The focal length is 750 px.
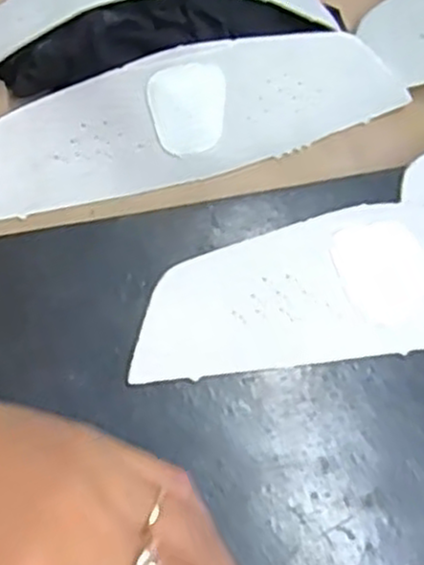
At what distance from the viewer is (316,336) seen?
297 millimetres

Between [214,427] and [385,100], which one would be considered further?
[385,100]

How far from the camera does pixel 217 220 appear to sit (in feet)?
0.990

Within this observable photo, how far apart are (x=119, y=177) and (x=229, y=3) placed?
0.293 feet

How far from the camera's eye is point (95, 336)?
0.282 metres

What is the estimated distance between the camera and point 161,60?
304 millimetres

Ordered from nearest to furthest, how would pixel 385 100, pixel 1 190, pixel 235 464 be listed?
1. pixel 235 464
2. pixel 1 190
3. pixel 385 100

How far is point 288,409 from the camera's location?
0.289m

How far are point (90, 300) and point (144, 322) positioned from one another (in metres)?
0.022

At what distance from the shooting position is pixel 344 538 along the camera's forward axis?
280 mm

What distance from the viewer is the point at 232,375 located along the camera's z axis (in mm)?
289

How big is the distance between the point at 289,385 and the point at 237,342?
24 mm

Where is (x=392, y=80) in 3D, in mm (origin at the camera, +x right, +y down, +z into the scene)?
(84, -93, 345)

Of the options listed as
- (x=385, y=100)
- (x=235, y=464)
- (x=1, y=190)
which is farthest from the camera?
(x=385, y=100)

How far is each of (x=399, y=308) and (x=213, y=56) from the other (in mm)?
126

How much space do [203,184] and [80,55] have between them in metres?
0.078

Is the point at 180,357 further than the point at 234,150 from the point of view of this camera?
No

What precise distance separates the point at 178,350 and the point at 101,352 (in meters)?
0.028

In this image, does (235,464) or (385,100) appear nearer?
(235,464)

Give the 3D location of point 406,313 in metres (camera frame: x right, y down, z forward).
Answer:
(0.074, 0.011, 0.302)

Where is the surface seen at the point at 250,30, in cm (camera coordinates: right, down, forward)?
(1.7, -10.8, 31.6)

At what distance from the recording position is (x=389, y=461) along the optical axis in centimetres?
28.9

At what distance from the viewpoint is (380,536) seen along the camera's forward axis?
0.282 metres
